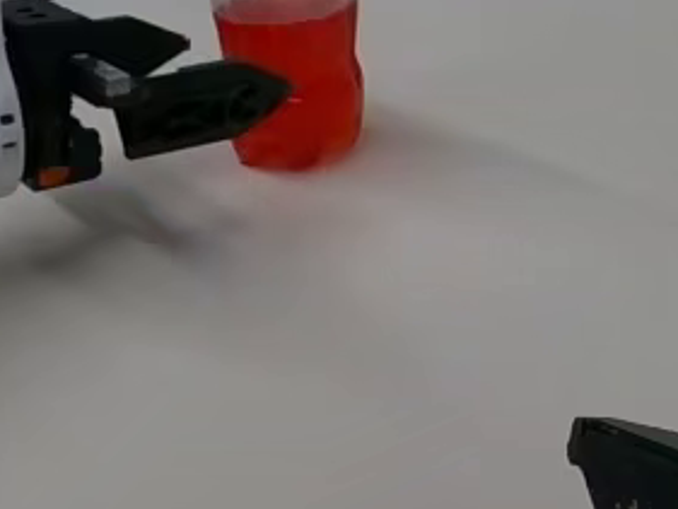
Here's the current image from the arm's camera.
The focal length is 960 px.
<question>how much farther is the bottle at (285,10) compared to the spot at (1,389)
Report lengths in mm.</question>
<answer>89 millimeters.</answer>
<question>how much farther is the spot at (247,254) compared to the spot at (295,341)
Report lengths in mm.</question>
<answer>47 millimeters.</answer>
<question>how much farther is the spot at (635,167) compared to the spot at (3,114)
Report lengths in mm.</question>
<answer>79 millimeters.</answer>
<question>does the camera sit more than 680 millimeters from the spot at (126,326)</question>
<answer>Nope.</answer>
<question>From where this photo was taken, how far away is the spot at (10,186) (mm)?</question>
<answer>335 millimeters.</answer>
<question>How far off is the spot at (295,341) from the bottle at (285,10) (mm)?</question>
<answer>141 millimeters.</answer>
